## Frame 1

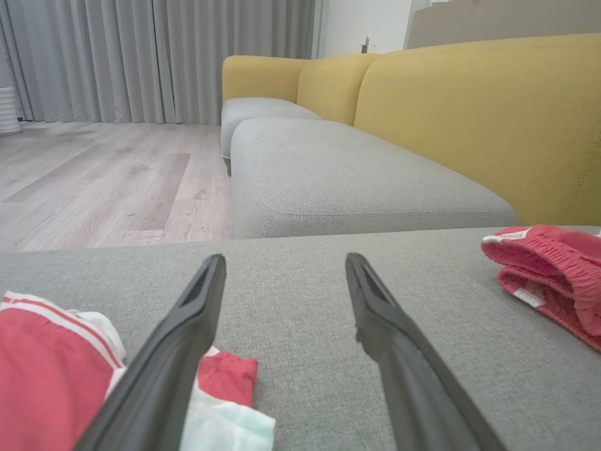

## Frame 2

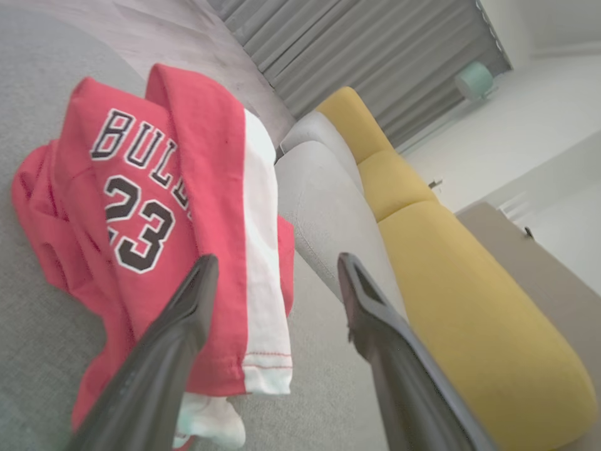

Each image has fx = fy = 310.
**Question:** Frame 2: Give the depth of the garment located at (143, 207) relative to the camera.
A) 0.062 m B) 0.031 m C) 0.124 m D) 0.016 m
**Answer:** C)

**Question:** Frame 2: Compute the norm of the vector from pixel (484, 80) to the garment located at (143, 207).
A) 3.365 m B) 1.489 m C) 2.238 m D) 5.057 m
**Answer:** A)

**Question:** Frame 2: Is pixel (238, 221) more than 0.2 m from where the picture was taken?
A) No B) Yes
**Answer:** A)

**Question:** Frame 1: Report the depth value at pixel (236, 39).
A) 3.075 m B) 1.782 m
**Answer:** A)

